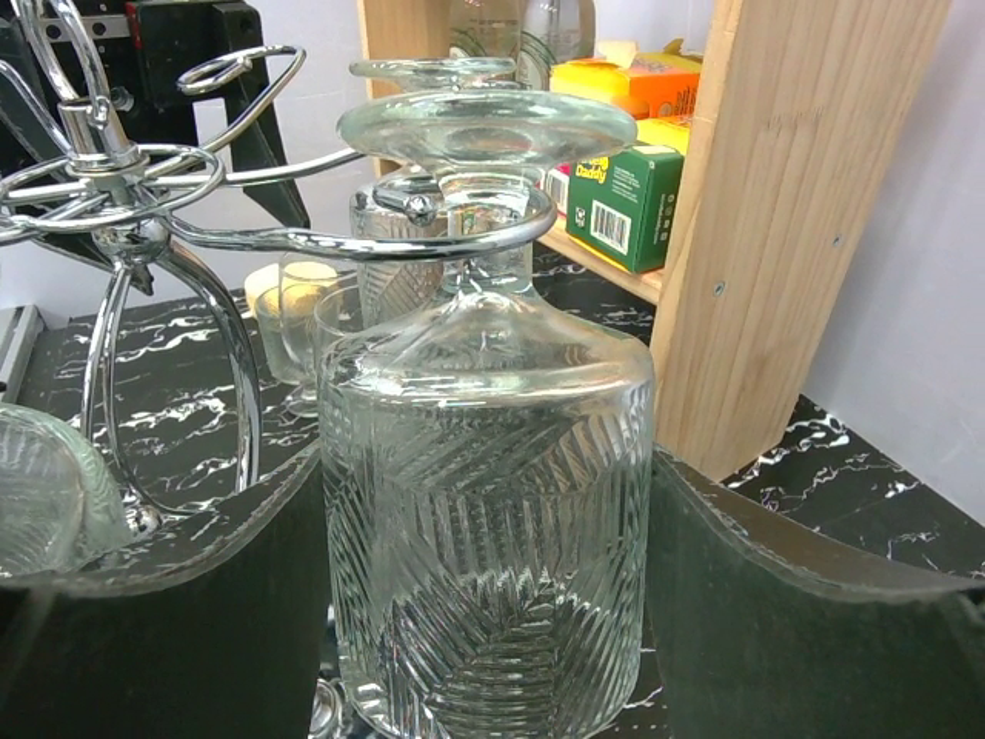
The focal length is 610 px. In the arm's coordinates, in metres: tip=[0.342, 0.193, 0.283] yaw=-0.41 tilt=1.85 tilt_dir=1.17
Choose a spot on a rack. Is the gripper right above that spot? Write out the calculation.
Rack: at (808, 80)
Where the gripper would land: (491, 454)
Error right in the image ≈ 0.161 m
Error up in the image ≈ 0.227 m
Image right, in the arm's axes = (cos(yaw), sin(yaw)) = (cos(-0.41), sin(-0.41)) = (0.917, -0.399)
Image up, in the arm's axes = (-sin(yaw), cos(yaw)) = (0.399, 0.917)
Move = error right × image right + error up × image up = 0.161 × (0.917, -0.399) + 0.227 × (0.399, 0.917) = (0.238, 0.144) m
New position = tip + move = (0.342, 0.193) + (0.238, 0.144) = (0.580, 0.337) m
Length of the move = √(0.238² + 0.144²) = 0.278 m
Lined up (within 0.02 m)? 0.278 ≥ 0.02, so no
